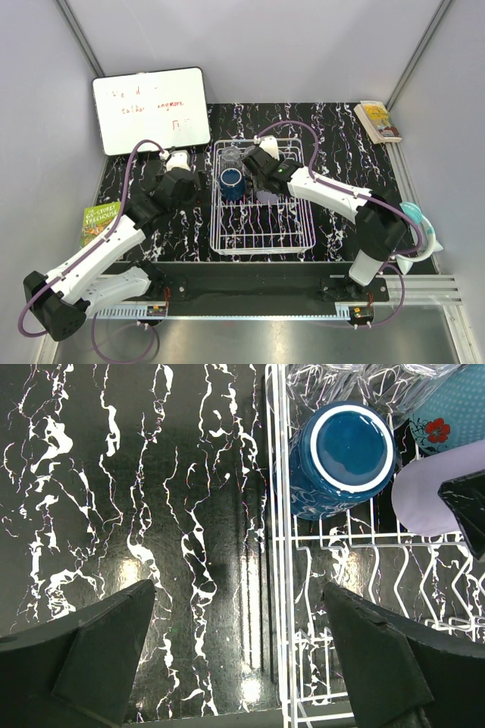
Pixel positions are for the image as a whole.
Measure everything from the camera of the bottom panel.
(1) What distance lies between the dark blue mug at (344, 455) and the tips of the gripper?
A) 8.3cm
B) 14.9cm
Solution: B
